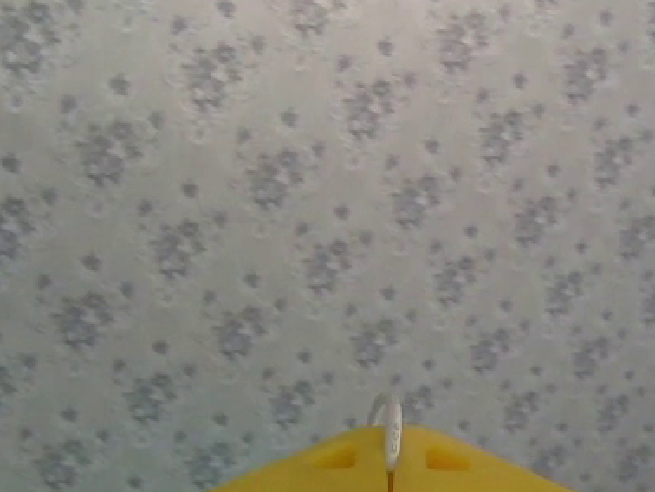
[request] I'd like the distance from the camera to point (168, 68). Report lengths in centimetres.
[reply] Roughly 45.6 cm from the viewpoint.
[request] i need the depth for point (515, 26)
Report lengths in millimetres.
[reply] Point (515, 26) sits about 503 mm away.
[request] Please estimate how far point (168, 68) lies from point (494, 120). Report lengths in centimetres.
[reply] Estimated: 25.1 cm.
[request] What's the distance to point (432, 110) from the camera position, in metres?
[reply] Approximately 0.514 m.
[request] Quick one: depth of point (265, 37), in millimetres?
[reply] Depth: 463 mm.
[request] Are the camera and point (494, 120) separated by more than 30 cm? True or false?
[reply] true
